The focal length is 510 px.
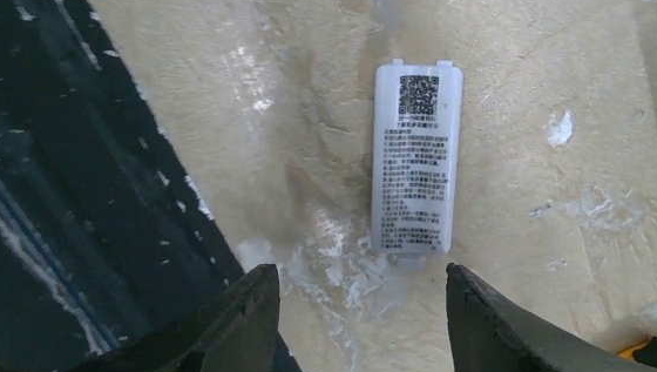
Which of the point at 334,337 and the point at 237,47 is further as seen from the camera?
the point at 334,337

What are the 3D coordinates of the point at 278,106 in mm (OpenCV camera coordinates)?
(-14, -23, 147)

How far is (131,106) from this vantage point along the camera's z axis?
15.4 cm

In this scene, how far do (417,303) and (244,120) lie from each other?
82mm

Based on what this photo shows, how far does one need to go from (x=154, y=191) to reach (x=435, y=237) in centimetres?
8.9

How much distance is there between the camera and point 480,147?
0.479ft

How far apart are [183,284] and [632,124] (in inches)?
5.93

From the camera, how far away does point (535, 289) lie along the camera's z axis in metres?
0.164

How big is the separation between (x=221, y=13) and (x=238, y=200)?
0.055 meters

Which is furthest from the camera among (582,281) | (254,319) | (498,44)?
(582,281)

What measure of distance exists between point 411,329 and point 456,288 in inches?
2.28

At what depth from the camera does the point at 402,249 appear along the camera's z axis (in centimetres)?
15.4

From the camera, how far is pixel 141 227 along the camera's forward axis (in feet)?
0.557

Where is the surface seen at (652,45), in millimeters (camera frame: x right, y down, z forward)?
(87, -38, 130)

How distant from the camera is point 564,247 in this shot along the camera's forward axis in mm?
157

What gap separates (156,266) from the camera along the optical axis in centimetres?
17.5

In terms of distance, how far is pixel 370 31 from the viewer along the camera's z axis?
0.447 feet

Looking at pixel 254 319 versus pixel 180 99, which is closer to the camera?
pixel 254 319

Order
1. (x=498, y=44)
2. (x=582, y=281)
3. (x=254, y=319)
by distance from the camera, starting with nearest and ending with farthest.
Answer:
(x=254, y=319), (x=498, y=44), (x=582, y=281)

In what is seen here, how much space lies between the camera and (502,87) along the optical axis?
13.9 centimetres

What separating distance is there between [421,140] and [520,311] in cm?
5.9

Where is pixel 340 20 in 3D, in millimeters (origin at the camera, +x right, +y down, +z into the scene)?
(3, -44, 136)

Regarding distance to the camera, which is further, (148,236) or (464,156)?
(148,236)
